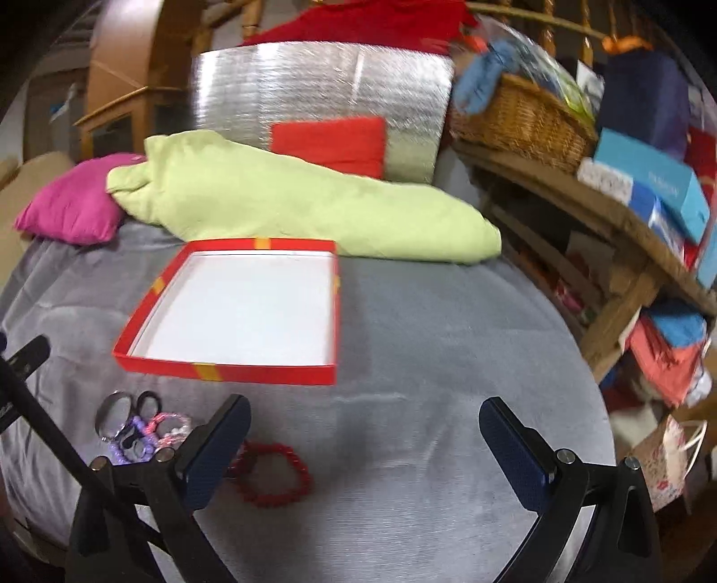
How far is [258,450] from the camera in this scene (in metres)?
0.207

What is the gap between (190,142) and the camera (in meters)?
0.455

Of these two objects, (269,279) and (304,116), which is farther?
(304,116)

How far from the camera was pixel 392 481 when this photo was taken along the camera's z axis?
0.203 m

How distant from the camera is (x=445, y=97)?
2.373 ft

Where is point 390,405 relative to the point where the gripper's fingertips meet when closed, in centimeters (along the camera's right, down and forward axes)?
(2.6, 5.2, 13.3)

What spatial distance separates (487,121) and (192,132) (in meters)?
0.745

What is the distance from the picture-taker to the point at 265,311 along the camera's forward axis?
338 millimetres

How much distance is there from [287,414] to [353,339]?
122mm

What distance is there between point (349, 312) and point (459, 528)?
11.26 inches

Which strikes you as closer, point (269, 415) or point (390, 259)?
point (269, 415)

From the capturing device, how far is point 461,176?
0.986m

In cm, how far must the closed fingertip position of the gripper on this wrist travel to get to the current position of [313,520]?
13.7

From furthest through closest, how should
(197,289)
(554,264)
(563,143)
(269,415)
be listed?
(554,264) > (563,143) > (197,289) > (269,415)

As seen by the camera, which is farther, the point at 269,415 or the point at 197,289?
the point at 197,289

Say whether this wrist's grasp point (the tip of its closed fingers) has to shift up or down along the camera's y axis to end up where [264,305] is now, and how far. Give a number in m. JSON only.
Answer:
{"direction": "up", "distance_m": 0.051}

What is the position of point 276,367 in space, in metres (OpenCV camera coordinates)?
(-0.082, 0.049, 0.247)

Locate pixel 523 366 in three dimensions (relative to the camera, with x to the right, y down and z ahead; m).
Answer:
(0.219, 0.069, 0.326)

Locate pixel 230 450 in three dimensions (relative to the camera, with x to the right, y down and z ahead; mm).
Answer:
(-49, 49, 84)

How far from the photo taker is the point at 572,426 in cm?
25.6

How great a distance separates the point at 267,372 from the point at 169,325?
6.79 inches

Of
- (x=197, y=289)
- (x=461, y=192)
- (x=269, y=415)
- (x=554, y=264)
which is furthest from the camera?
(x=461, y=192)

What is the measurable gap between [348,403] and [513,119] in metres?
0.728

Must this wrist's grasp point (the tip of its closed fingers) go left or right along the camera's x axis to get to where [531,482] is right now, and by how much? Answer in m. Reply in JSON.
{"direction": "right", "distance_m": 0.051}

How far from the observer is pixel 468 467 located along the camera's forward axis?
216mm

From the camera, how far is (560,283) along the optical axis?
2.300ft

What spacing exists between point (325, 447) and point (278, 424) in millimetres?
48
